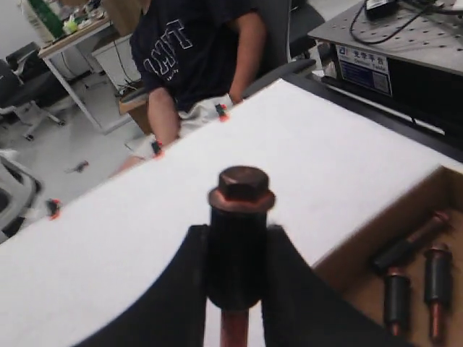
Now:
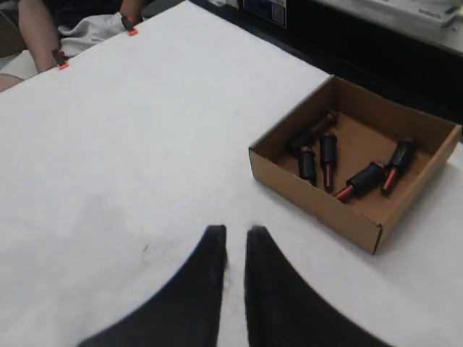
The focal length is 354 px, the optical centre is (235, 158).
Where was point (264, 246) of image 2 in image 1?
on the gripper
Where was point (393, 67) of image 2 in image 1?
out of view
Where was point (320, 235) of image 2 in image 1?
out of view
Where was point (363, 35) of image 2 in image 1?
out of view
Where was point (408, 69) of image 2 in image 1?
out of view
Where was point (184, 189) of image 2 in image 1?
hidden
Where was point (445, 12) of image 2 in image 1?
out of view
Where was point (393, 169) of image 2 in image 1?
out of view
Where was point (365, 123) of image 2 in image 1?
out of view
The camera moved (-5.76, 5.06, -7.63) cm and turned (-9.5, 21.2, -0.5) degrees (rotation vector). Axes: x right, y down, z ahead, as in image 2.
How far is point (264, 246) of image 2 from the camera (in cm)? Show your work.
Same point in image 1: it moves with the camera, so can't triangulate
Estimated depth ≈ 10.3 cm
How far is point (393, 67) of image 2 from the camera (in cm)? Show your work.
Same point in image 1: out of view, so can't triangulate
Estimated depth ≈ 48.4 cm
